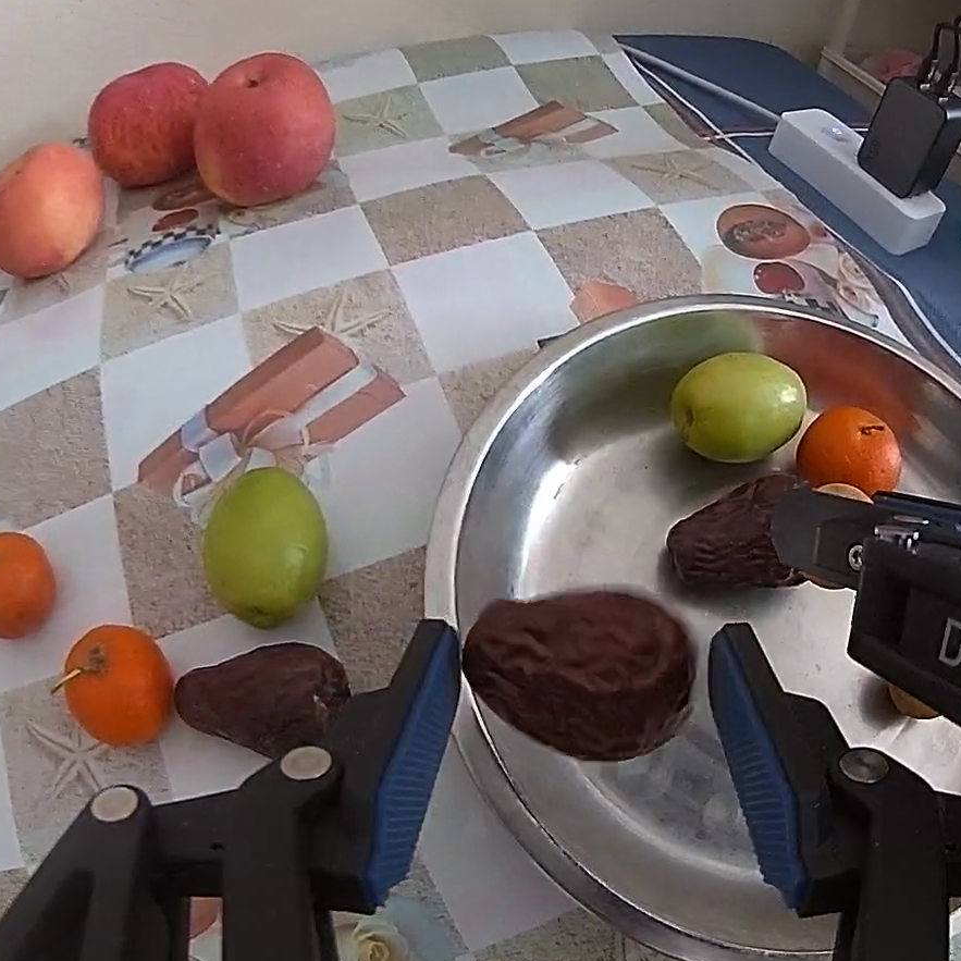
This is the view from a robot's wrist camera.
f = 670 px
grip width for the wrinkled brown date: 4.0cm
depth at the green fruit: 16.6cm
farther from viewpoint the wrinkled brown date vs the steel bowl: the steel bowl
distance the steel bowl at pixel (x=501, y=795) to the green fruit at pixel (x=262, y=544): 9.0cm
